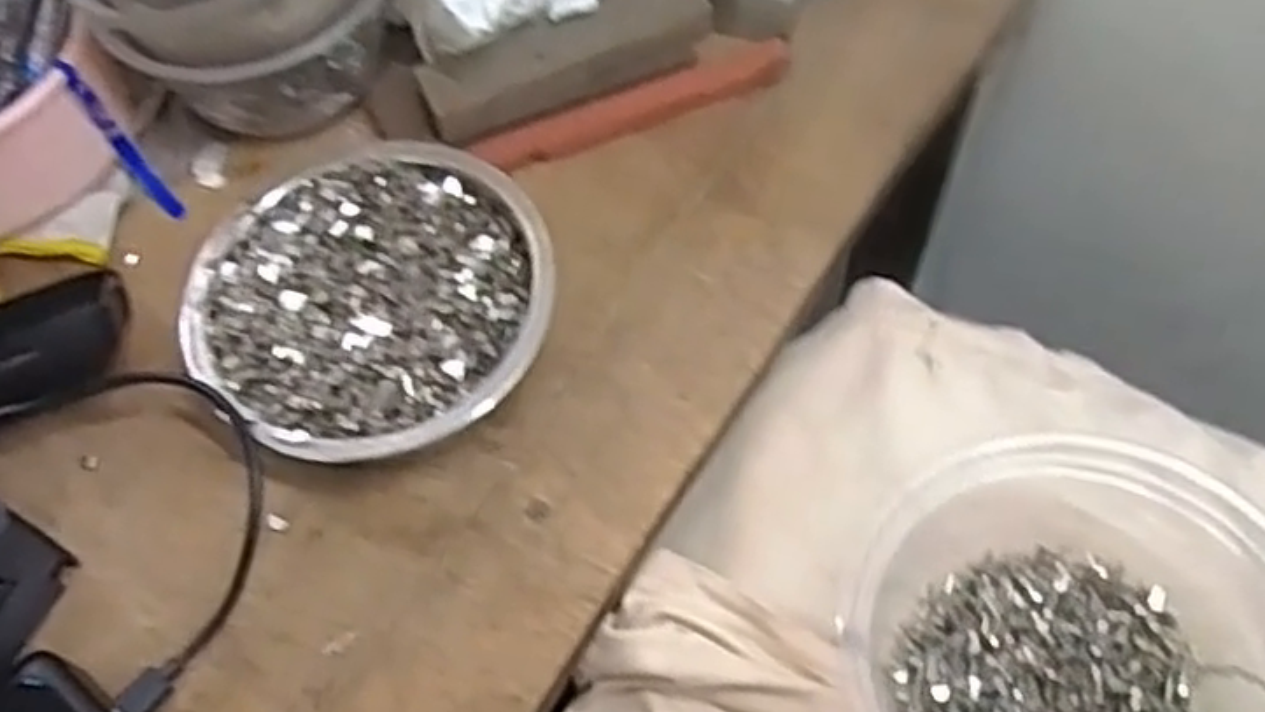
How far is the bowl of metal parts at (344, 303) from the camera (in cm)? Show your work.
Opposite edges: (179, 303), (553, 303)
Actual size: about 12.8 cm
Size in pixels = 553 - 179 = 374 px
Focal length: about 1150 px
Depth = focal length * actual size / size in pixels = 1150 * 12.8 / 374 = 39.4 cm
